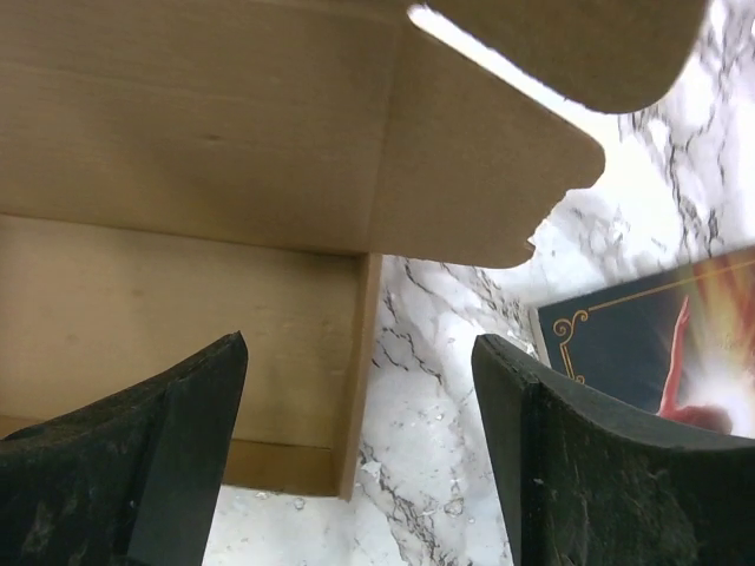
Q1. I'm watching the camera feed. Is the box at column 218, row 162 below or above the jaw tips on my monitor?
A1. above

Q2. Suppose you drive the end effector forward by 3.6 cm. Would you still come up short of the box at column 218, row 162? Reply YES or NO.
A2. NO

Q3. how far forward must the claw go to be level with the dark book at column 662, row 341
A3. 3 cm

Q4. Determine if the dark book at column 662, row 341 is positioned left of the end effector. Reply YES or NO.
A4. NO

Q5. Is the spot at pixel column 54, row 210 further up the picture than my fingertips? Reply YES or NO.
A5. YES

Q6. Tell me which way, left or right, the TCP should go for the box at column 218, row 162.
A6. left

